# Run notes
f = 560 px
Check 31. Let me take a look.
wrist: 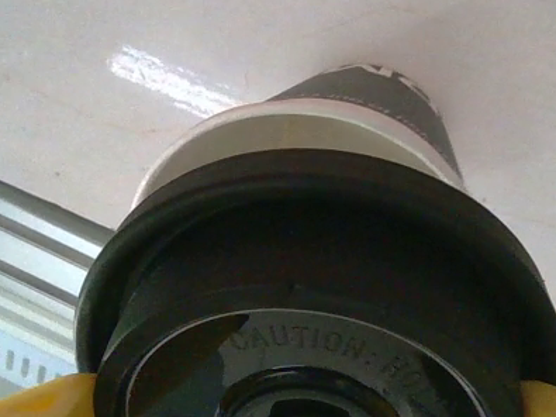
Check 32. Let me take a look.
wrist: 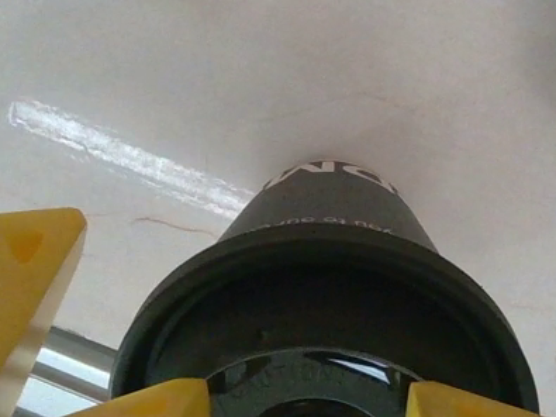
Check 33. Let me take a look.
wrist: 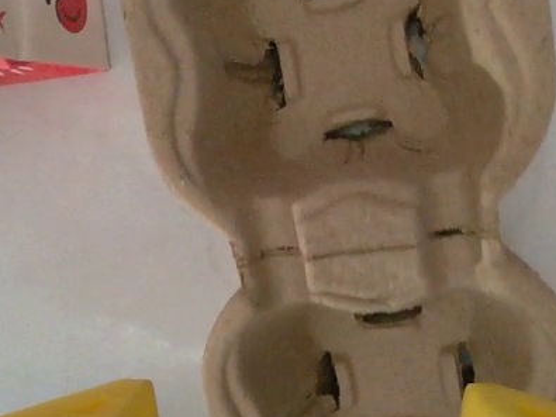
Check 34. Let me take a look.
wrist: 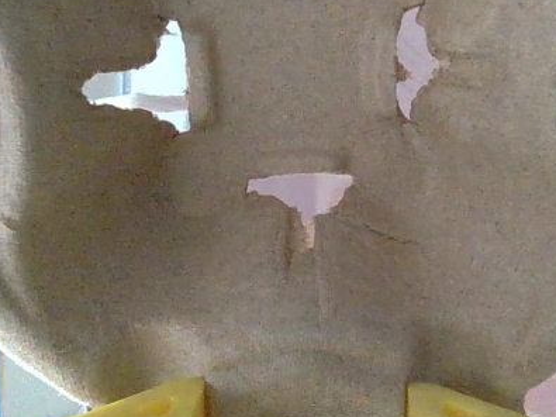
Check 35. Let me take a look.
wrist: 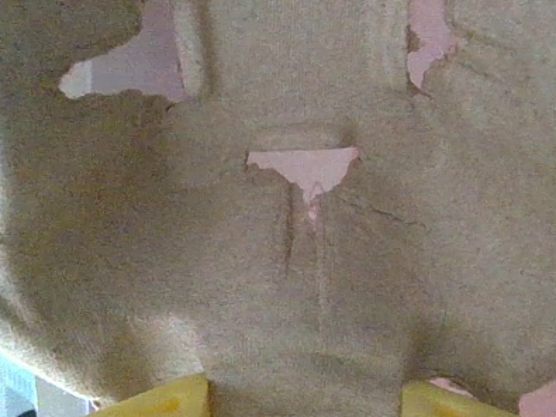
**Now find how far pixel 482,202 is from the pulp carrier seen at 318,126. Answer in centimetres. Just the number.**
3.1

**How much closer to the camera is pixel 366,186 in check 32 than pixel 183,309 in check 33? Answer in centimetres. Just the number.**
6.6

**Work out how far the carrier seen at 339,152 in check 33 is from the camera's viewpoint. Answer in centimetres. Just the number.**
17.4

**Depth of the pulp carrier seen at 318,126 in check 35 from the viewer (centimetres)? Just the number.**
9.8

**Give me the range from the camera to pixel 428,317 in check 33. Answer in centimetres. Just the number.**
18.2

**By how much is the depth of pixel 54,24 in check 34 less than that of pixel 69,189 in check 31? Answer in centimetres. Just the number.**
18.9

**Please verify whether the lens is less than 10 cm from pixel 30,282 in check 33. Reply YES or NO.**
NO

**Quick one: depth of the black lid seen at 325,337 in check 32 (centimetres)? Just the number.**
9.3

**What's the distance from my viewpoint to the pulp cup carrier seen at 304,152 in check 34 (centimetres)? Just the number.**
10.5

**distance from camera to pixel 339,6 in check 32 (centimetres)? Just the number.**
18.6

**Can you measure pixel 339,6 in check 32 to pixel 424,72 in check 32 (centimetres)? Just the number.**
3.7

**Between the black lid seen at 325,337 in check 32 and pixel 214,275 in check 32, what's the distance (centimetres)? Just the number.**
2.5

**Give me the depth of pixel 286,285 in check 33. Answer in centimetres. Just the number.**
15.7

